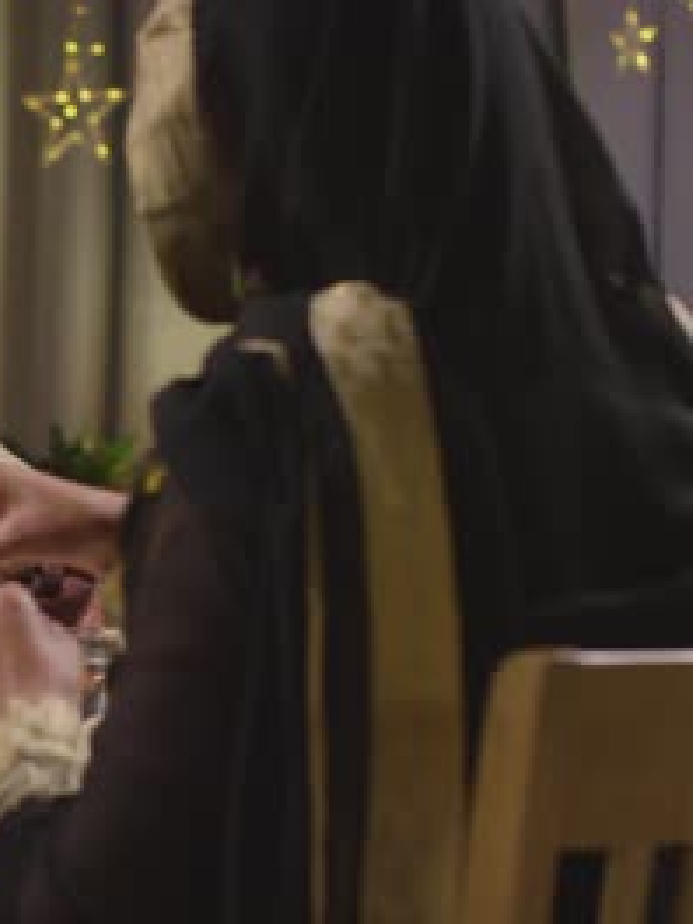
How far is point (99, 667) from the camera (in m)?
2.561
